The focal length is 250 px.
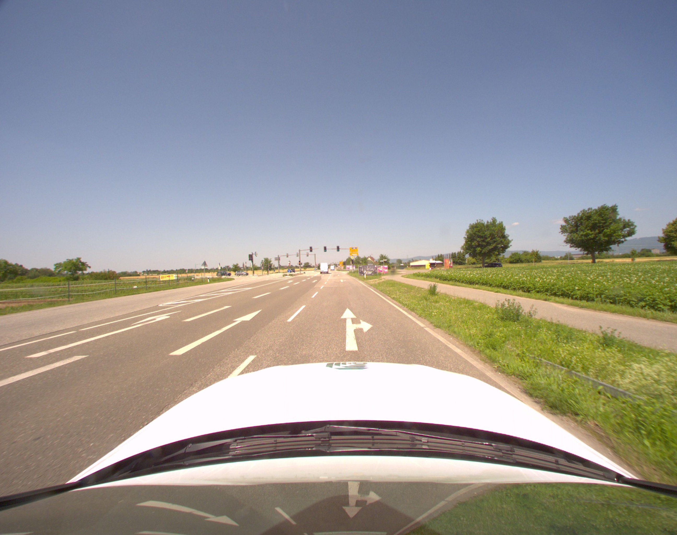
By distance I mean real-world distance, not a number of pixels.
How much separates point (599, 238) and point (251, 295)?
6924 centimetres

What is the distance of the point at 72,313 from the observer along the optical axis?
10.4 m

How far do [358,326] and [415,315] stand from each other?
205 cm

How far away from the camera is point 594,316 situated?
7609 mm

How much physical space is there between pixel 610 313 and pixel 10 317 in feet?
73.1

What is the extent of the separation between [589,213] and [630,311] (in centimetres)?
6481

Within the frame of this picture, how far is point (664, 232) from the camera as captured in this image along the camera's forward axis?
58133 mm

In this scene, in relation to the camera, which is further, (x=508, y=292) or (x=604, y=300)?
(x=508, y=292)

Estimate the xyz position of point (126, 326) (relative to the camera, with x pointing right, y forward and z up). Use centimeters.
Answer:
(-605, 707, -166)

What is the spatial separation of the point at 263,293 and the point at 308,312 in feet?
27.7

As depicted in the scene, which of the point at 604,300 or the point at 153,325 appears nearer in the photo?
the point at 153,325

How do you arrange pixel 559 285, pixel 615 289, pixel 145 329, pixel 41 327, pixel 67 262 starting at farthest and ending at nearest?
1. pixel 67 262
2. pixel 559 285
3. pixel 615 289
4. pixel 41 327
5. pixel 145 329

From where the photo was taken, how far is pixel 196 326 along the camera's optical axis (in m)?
6.91

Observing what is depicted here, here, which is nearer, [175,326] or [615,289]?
[175,326]

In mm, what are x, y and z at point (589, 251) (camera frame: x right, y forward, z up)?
(53920, 55426, 3080)

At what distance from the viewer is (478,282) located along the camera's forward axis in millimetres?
19836

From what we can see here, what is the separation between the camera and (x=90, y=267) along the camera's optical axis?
76486 millimetres

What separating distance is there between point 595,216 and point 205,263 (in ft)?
247

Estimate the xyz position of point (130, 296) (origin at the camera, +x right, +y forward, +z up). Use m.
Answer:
(-15.67, 18.63, -2.23)

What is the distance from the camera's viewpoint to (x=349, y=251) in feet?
207

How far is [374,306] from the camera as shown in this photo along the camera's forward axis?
31.9 feet

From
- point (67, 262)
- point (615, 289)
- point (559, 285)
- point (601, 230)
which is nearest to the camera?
point (615, 289)

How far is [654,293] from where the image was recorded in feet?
29.0
